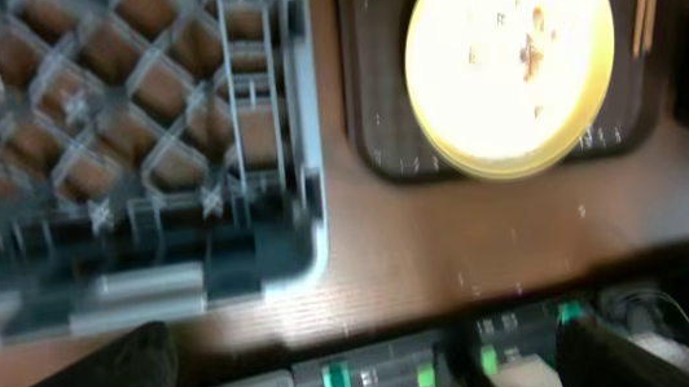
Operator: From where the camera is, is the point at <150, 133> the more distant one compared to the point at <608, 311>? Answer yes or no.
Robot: No
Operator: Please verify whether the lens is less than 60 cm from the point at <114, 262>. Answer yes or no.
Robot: Yes
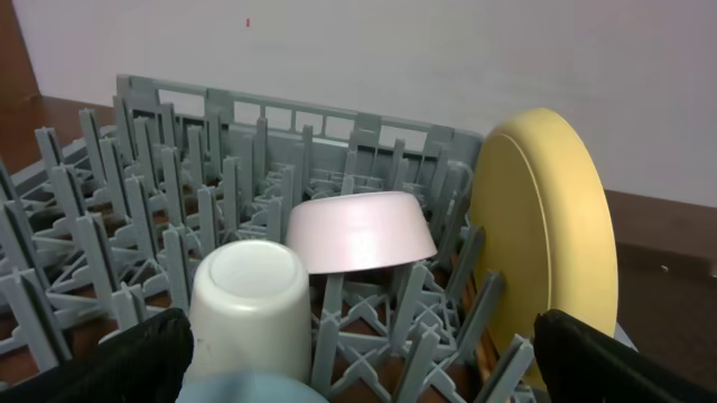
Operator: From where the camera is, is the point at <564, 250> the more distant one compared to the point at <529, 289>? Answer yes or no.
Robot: No
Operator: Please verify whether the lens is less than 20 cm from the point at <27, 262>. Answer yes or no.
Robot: No
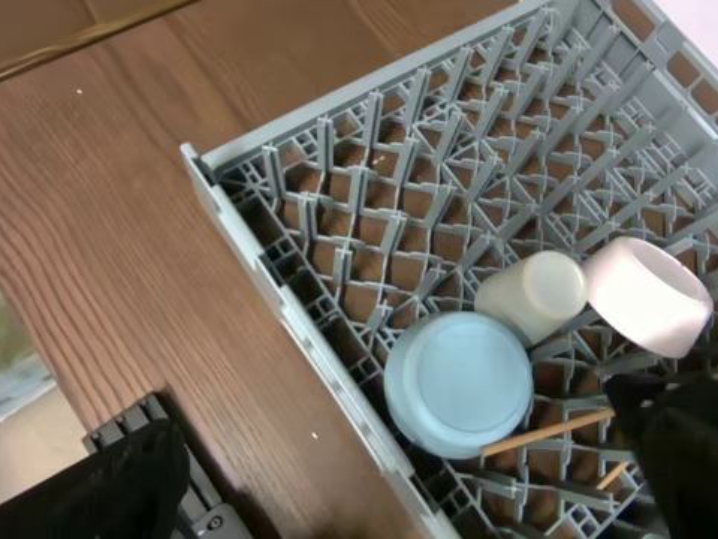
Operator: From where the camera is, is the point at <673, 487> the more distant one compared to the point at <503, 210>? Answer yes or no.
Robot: No
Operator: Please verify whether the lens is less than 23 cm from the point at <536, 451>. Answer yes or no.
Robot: No
